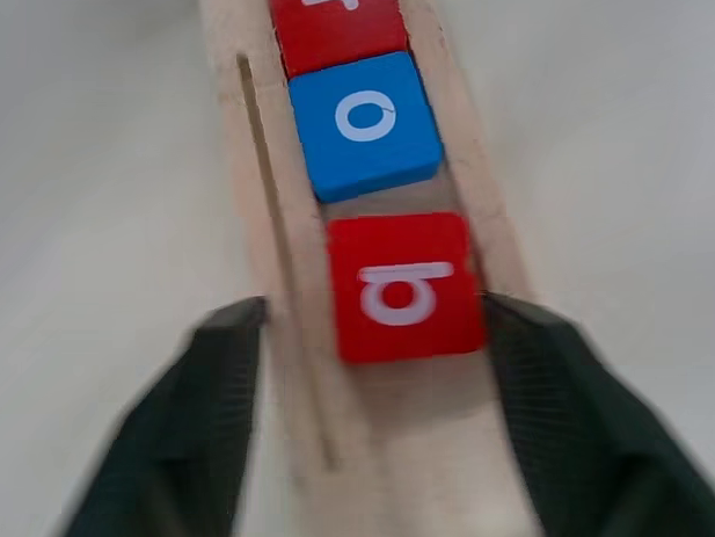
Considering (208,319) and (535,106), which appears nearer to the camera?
(208,319)

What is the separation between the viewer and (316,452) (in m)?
0.090

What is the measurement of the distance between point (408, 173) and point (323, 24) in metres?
0.042

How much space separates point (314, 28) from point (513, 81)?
2.29 inches

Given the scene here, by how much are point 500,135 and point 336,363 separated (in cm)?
7.7

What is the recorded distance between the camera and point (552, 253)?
4.66 inches

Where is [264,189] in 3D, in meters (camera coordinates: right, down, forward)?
(-0.023, -0.020, 0.114)

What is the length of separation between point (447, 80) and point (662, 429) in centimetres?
8.7

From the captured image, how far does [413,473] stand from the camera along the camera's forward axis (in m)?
0.098

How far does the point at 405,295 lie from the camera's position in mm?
95

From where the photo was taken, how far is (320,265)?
0.107m

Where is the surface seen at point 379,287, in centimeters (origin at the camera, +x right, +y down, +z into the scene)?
(0.5, 0.4, 9.5)

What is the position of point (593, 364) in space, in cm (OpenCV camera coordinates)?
(3.6, 1.5, 7.0)

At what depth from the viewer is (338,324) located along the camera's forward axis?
0.095 m

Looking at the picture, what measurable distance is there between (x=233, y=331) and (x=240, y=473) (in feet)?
0.081

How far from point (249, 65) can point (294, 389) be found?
0.085 meters

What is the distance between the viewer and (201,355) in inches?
2.89

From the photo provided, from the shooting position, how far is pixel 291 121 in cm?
11.6

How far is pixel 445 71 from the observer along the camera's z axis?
4.46 inches

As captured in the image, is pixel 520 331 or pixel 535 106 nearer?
pixel 520 331
